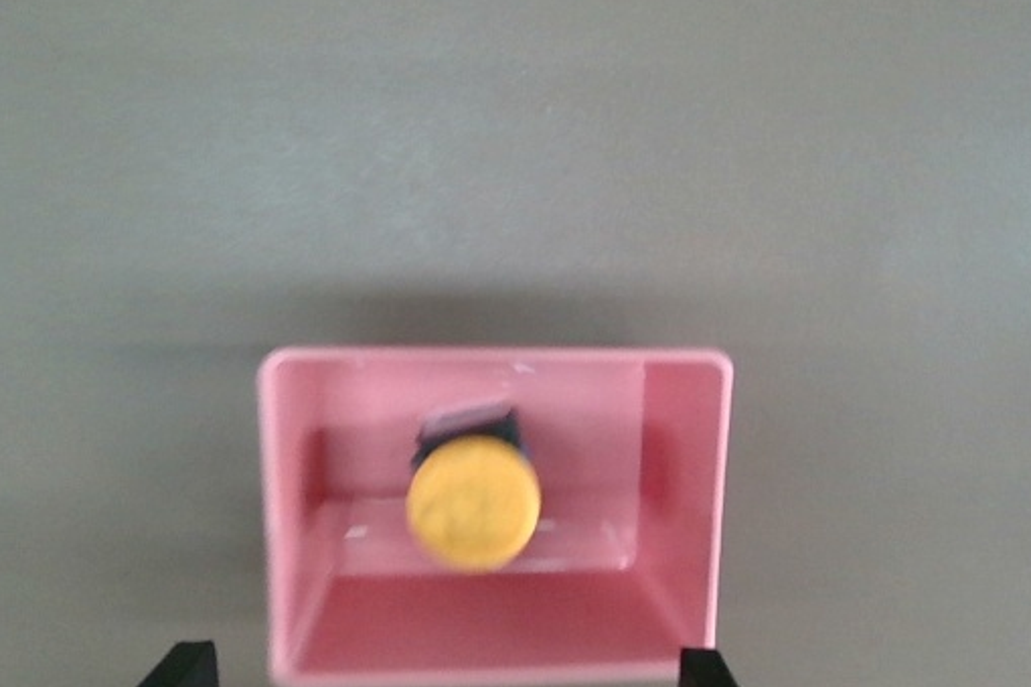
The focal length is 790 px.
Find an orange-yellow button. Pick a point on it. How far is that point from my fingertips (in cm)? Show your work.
Where the fingertips would meet: pixel (455, 667), depth ≈ 16.4 cm
Orange-yellow button: pixel (472, 495), depth ≈ 23.3 cm
Ahead = object depth − fingertip depth = 23.3 − 16.4 = 6.9 cm
Right of the fingertips ≈ 0.1 cm
Down from the fingertips ≈ -2.6 cm
Total distance = √(ahead² + right² + down²) = √(6.9² + 0.1² + (-2.6)²) = 7.4 cm
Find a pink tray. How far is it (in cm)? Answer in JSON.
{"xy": [612, 586], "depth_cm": 31.1}
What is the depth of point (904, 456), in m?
0.333
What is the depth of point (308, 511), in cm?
27.9
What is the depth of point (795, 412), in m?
0.324
